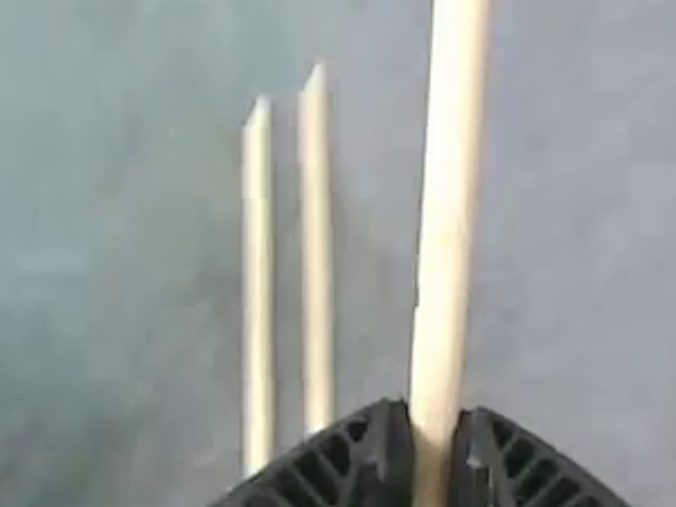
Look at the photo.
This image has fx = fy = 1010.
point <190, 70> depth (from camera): 35.4 cm
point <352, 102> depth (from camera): 34.8 cm
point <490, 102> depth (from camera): 34.6 cm
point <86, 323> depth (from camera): 33.6 cm
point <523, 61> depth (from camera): 34.7 cm
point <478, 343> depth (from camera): 32.4 cm
